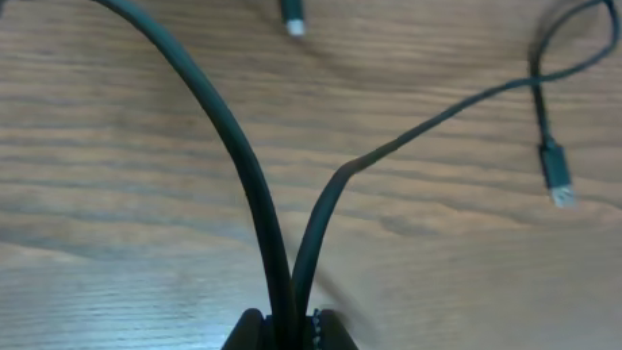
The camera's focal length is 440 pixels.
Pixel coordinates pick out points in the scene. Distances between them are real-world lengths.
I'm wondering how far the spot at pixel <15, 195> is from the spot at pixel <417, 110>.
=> 23.0 cm
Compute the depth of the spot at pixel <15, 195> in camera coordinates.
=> 21.4 cm
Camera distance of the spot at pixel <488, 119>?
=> 29.2 cm
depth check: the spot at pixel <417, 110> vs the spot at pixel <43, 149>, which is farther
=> the spot at pixel <417, 110>
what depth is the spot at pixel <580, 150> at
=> 31.2 cm
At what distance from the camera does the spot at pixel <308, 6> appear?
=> 26.0 cm
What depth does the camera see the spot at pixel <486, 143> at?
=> 29.0 cm
